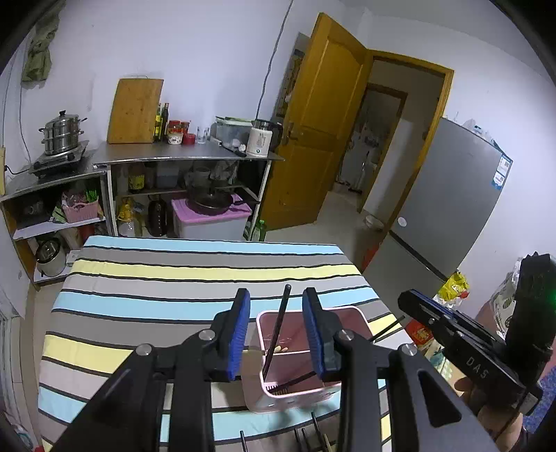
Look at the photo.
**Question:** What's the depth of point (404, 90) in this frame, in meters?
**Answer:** ~2.01 meters

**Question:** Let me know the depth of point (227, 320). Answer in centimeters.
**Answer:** ~9 centimeters

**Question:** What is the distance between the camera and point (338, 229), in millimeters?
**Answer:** ~2407 millimeters

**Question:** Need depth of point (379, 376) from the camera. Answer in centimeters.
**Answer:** ~7 centimeters

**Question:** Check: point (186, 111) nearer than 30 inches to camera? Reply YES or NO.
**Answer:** NO

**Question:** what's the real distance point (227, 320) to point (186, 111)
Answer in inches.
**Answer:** ~61 inches

